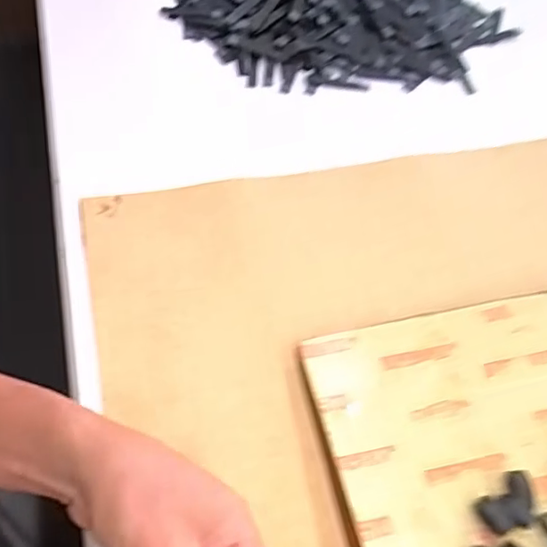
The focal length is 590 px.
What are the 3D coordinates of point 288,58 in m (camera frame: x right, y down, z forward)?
(0.013, -0.198, 0.528)

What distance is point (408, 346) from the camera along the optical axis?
15.93 inches

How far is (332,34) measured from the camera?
0.54 m

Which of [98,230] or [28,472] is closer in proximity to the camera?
[28,472]

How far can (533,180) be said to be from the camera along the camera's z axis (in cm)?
48.7

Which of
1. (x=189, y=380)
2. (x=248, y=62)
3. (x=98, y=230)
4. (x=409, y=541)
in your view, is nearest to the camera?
(x=409, y=541)

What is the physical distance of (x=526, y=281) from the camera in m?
0.43

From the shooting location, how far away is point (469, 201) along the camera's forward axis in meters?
0.47

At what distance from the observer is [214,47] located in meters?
0.53

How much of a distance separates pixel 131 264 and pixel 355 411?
0.598 ft

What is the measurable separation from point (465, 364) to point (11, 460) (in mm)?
282

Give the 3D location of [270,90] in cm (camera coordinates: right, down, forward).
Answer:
(-0.3, -16.5, 51.6)

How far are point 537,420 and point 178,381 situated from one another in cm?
22.9

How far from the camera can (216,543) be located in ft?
0.95

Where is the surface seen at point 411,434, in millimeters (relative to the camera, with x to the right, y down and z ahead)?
(84, 98, 373)

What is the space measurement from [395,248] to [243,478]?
0.20 metres

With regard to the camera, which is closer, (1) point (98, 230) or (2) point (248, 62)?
(1) point (98, 230)

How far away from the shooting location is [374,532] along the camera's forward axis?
34.1 cm

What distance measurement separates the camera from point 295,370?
39.1 centimetres

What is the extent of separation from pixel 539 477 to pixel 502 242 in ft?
0.55

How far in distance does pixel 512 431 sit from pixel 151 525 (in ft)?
0.76

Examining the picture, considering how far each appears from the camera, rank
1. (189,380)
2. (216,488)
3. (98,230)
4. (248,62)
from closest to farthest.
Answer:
(216,488) < (189,380) < (98,230) < (248,62)

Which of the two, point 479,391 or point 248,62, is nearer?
point 479,391
